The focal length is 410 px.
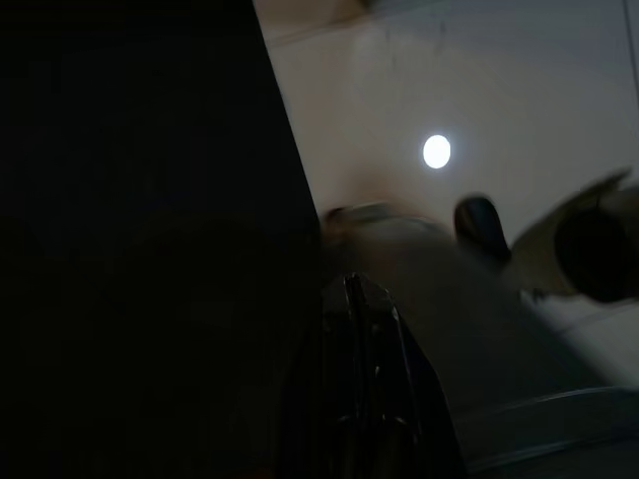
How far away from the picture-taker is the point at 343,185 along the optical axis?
0.642 m

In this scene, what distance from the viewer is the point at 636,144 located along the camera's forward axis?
668 mm

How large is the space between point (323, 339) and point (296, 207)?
0.535m

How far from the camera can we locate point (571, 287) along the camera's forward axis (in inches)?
13.84

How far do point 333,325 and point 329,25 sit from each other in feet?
2.018

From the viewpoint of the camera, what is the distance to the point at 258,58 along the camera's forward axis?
0.577 m

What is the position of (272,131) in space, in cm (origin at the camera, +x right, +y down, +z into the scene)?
(-6.9, -15.8, 59.5)

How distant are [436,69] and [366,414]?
651 mm

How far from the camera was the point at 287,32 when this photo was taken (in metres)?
0.599

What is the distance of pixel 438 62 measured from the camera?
2.041ft

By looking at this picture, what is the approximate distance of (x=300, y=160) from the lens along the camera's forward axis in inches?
24.12

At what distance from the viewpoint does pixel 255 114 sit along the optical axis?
586mm

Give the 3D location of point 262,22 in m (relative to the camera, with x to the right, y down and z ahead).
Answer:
(-0.084, -0.318, 0.591)

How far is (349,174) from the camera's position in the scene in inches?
25.16

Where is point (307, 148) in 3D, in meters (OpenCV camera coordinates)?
(-0.018, -0.141, 0.629)

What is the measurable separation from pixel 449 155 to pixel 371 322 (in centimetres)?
61.0
